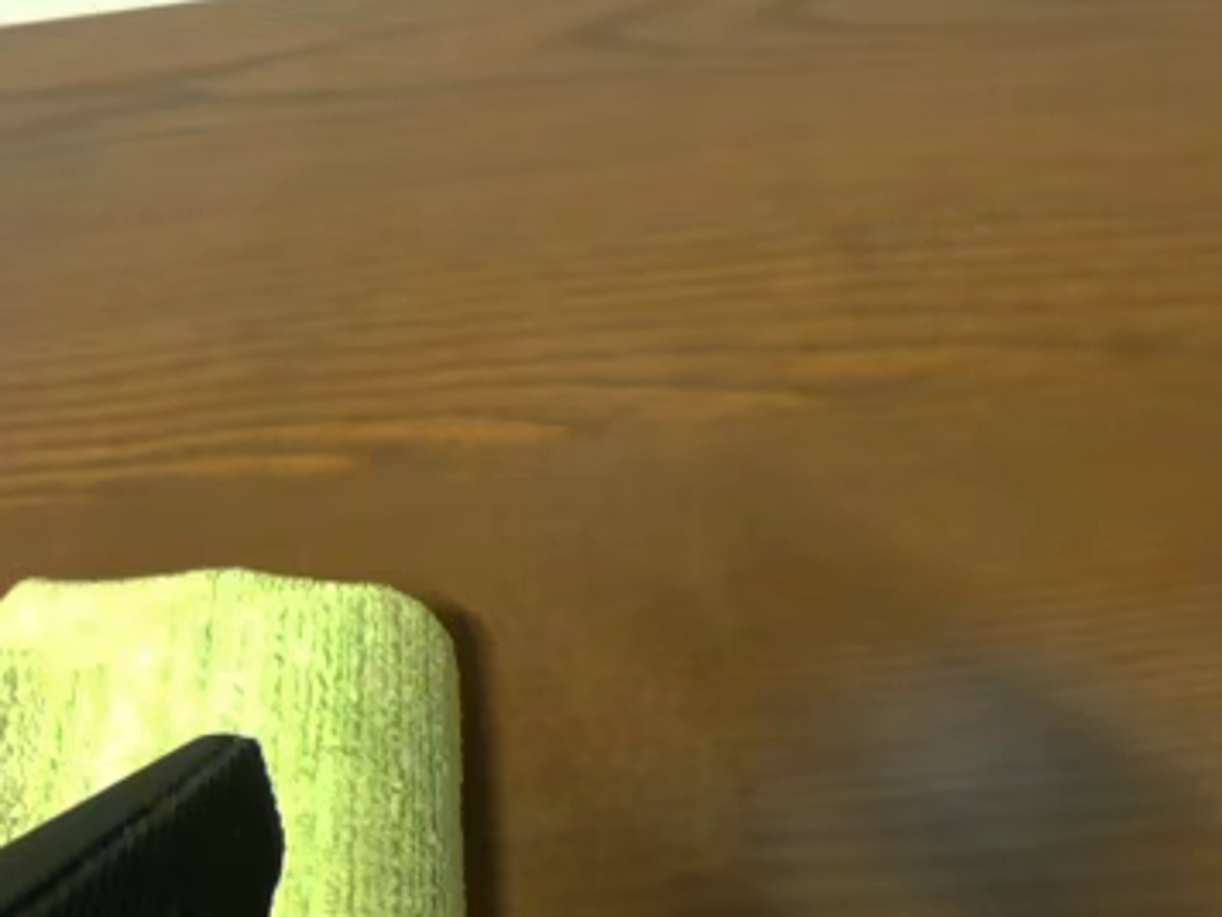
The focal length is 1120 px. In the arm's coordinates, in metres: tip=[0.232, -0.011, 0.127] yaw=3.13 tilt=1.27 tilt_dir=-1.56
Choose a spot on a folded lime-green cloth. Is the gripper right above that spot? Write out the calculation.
Folded lime-green cloth: at (173, 712)
Spot straight below the gripper: below the picture
Error right in the picture: about -0.125 m
Error up in the picture: about 0.071 m
Picture right, in the arm's axes = (cos(yaw), sin(yaw)) = (cos(3.13), sin(3.13)) = (-1.000, 0.012)
Picture up, in the arm's axes = (-sin(yaw), cos(yaw)) = (-0.012, -1.000)
Move = error right * picture right + error up * picture up = -0.125 * (-1.000, 0.012) + 0.071 * (-0.012, -1.000) = (0.124, -0.072) m
Target = tip + move = (0.232, -0.011) + (0.124, -0.072) = (0.356, -0.083) m
Length of the move = sqrt(0.124^2 + (-0.072)^2) = 0.143 m
Lined up (within 0.02 m)? 0.143 >= 0.02, so no
